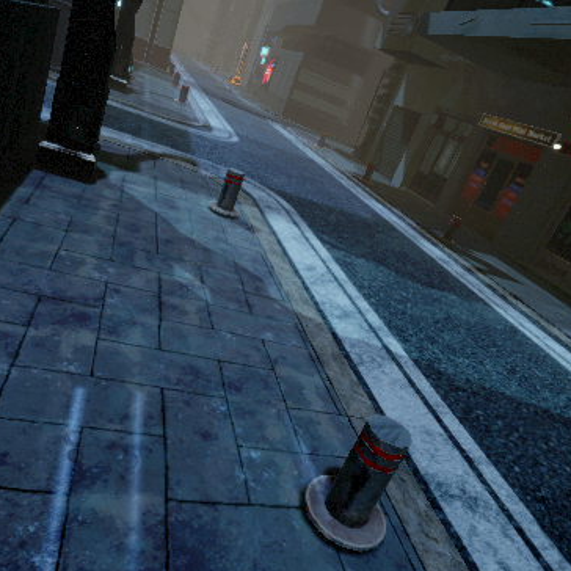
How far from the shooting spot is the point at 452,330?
19.9 feet

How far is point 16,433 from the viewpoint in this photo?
93.2 inches

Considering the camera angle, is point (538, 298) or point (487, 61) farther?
point (487, 61)

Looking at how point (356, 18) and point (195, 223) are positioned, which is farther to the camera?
point (356, 18)

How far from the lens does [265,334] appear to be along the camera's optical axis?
4.18 metres

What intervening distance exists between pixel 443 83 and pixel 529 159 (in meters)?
5.30

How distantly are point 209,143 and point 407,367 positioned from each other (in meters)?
8.58

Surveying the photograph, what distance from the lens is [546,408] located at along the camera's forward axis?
16.3 feet

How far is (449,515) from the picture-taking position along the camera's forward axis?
303cm

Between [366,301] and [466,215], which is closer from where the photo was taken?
[366,301]

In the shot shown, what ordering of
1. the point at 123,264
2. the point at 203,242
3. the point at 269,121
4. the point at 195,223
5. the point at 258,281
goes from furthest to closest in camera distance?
the point at 269,121 > the point at 195,223 > the point at 203,242 > the point at 258,281 > the point at 123,264

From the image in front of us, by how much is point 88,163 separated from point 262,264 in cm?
235

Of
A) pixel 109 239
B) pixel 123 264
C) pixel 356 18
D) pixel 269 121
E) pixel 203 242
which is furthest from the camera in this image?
pixel 356 18

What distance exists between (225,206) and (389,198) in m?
8.37

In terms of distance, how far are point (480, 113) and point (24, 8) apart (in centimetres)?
1262

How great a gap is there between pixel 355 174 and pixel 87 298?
44.4 ft

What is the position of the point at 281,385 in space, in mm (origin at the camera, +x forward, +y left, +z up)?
(3585, 30, -713)

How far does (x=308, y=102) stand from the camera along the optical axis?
95.4 feet

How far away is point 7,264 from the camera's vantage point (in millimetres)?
3685

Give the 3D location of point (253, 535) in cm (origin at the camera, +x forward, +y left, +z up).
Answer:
(234, 15, -117)

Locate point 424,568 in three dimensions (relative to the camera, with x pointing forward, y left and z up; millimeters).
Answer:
(2534, -701, -1433)

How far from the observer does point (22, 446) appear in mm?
2317

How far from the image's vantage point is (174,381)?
3.17 m
